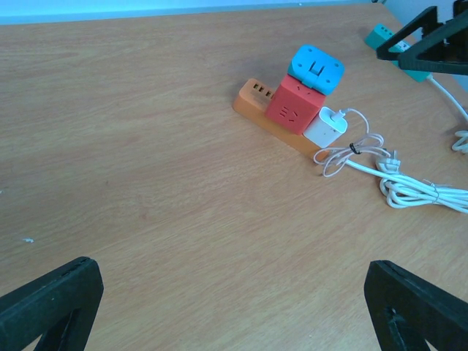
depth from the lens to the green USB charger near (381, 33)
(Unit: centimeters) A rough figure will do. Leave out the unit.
62

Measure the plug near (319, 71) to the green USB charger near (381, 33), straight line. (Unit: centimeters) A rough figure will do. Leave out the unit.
39

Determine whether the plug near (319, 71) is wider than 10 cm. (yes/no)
no

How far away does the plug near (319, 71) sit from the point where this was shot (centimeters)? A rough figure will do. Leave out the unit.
36

